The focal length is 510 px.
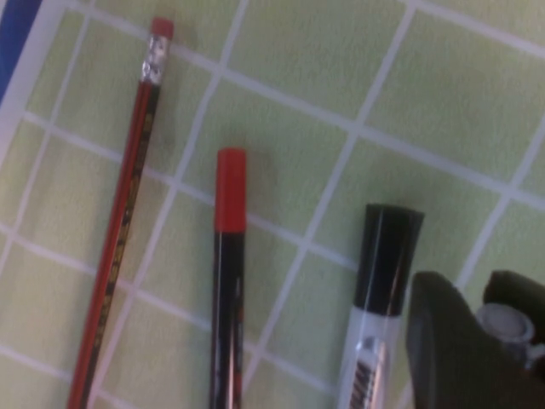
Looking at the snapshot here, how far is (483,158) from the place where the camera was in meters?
0.154

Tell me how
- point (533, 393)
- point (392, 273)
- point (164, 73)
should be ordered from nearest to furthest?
point (533, 393)
point (392, 273)
point (164, 73)

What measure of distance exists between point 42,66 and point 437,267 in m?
0.147

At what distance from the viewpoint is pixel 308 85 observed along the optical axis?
0.162 m

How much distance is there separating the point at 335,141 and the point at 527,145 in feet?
0.182

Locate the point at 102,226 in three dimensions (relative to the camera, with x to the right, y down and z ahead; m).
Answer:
(-0.057, 0.006, 0.180)

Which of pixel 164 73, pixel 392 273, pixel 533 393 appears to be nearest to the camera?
pixel 533 393

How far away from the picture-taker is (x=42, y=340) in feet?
0.618

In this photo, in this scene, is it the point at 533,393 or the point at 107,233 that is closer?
the point at 533,393

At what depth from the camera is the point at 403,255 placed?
15.0cm

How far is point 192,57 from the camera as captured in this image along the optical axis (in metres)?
0.169

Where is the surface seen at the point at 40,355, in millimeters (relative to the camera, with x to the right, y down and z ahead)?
(-82, 53, 189)

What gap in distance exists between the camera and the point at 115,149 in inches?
6.96

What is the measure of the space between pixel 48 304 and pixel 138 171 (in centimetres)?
6.1

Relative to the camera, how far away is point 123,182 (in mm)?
172

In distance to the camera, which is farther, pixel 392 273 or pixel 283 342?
pixel 283 342

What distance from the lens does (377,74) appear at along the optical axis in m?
0.158

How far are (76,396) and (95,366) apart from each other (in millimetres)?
12

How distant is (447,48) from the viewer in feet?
0.502

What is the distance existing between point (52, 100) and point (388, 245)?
4.85 inches

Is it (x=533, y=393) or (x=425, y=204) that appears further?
(x=425, y=204)

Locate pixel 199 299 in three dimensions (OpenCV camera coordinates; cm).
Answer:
(-2.3, 3.1, 17.6)

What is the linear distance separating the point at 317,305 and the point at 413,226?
4.2 cm
